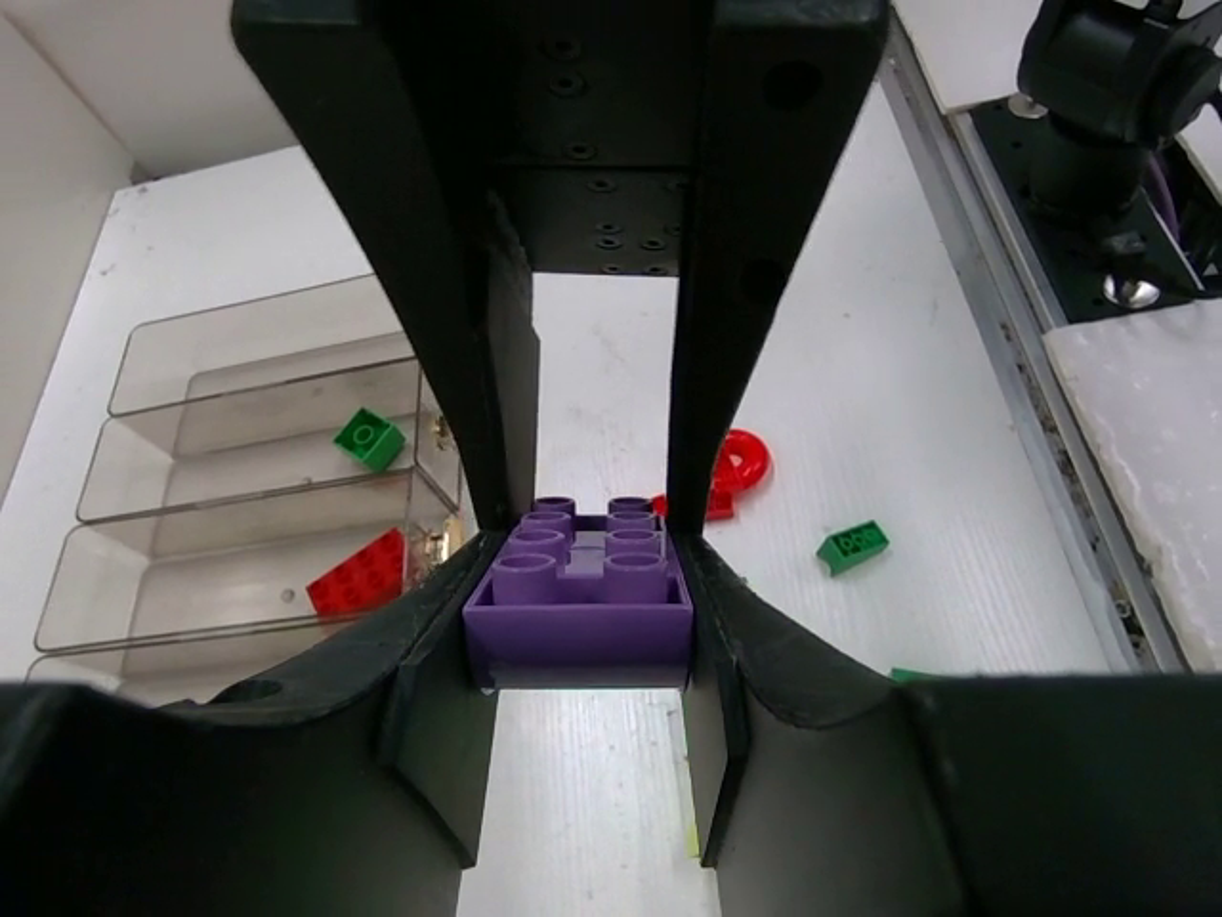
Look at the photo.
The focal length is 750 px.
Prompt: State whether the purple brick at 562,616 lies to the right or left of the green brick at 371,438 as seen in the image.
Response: Right.

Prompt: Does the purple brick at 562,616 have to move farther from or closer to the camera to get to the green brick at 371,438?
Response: Farther.

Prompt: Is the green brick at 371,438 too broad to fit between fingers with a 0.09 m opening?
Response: No.

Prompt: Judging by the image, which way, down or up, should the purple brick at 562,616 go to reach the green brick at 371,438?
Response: Up.

